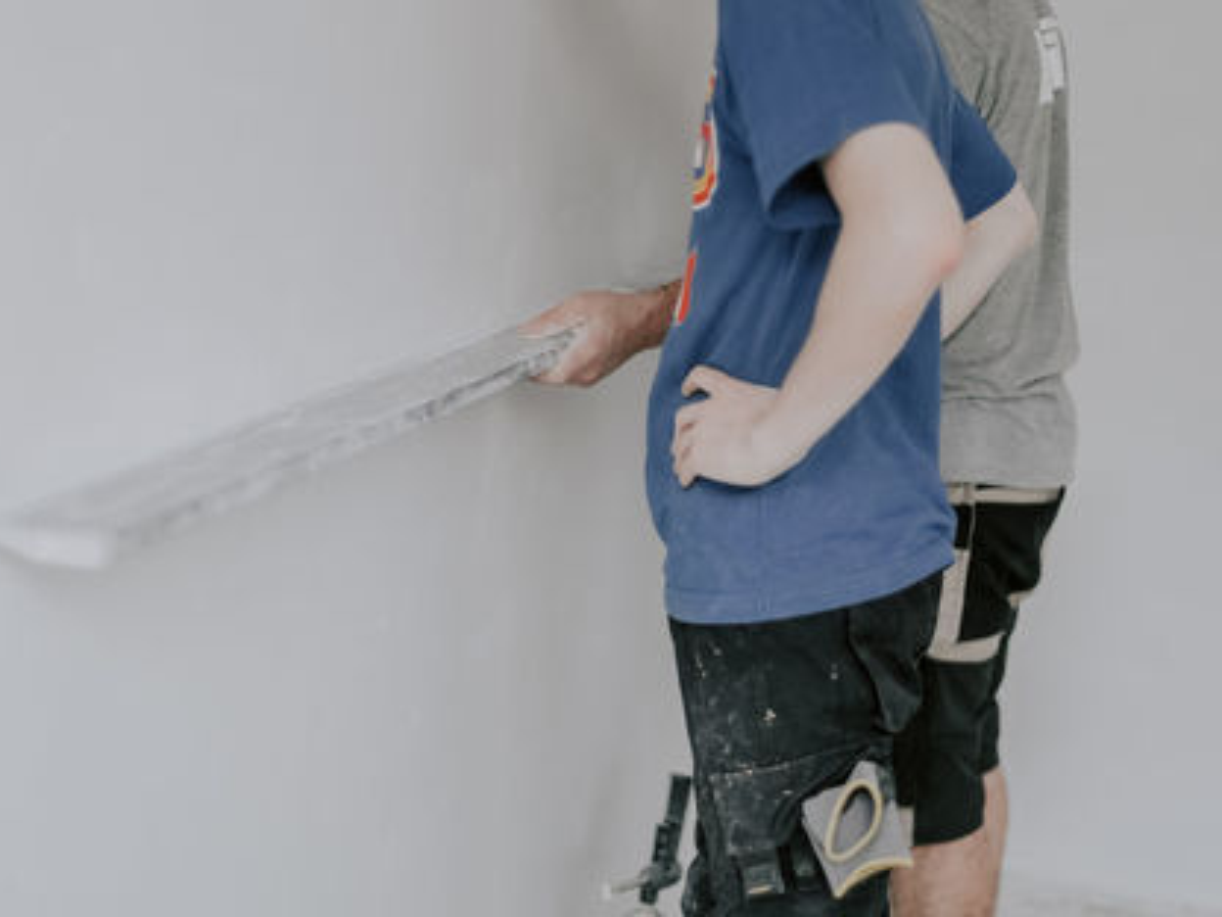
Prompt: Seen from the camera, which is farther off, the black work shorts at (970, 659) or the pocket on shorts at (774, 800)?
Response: The black work shorts, I'd say.

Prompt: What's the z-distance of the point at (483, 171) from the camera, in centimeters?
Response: Somewhere near 228.6 cm.

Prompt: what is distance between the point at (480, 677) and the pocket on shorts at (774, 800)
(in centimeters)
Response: Just about 41.2 cm.

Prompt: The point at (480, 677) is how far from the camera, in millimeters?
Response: Its depth is about 2437 mm.

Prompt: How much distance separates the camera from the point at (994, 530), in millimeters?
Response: Somewhere near 2777 mm.

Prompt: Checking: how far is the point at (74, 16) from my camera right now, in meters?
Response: It's roughly 1.640 m from the lens.

